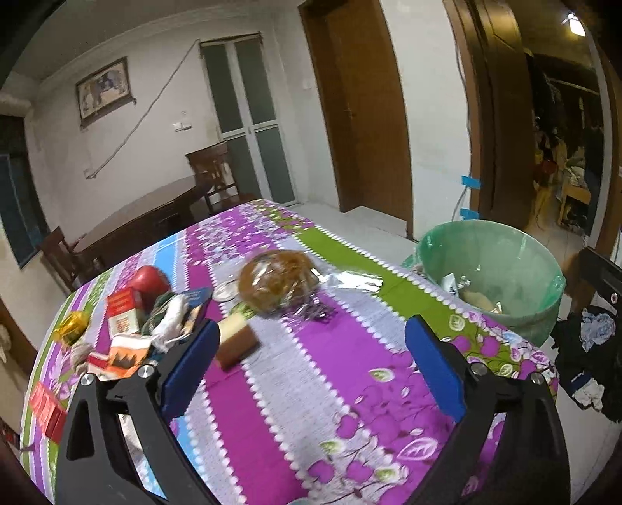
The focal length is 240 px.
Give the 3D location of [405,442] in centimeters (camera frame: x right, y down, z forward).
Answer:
(6.3, 12.8, 11.8)

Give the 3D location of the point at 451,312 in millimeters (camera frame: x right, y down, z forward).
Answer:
(138, 56, 206)

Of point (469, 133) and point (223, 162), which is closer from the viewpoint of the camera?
point (469, 133)

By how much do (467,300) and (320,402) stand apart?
1.266ft

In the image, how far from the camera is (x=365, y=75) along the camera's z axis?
145.7 cm

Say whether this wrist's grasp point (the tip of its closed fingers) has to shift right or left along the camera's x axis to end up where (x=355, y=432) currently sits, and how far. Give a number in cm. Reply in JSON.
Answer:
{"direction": "right", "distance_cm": 3.1}

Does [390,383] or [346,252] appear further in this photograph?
[346,252]

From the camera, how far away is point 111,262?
98.8cm

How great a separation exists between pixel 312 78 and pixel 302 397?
231.5 centimetres

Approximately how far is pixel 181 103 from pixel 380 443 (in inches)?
100.64

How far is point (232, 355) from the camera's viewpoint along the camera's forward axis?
207mm

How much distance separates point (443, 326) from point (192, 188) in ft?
4.38

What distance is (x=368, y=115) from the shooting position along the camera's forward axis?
5.567 feet

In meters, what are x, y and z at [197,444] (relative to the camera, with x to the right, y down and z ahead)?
(-0.096, 0.156, 0.134)

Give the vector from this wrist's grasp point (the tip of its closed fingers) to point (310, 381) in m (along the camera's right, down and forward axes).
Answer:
(-0.002, 0.069, 0.050)

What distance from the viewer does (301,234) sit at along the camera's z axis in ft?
1.38

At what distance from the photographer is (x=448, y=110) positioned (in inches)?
37.20

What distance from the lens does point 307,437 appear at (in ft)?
0.45

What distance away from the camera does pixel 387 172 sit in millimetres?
1857

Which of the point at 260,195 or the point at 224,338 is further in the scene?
the point at 260,195

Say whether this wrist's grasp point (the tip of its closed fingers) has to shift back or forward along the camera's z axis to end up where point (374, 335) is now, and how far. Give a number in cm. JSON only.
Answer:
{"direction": "forward", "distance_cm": 7.8}

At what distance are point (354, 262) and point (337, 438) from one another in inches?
8.75

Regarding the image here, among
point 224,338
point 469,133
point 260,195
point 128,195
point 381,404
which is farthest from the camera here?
point 260,195

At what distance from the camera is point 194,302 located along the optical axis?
0.28 meters

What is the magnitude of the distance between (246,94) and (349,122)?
111.6 centimetres

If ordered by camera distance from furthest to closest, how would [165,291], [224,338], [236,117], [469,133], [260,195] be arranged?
[260,195], [236,117], [469,133], [165,291], [224,338]

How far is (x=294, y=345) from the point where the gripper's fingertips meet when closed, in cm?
10.3
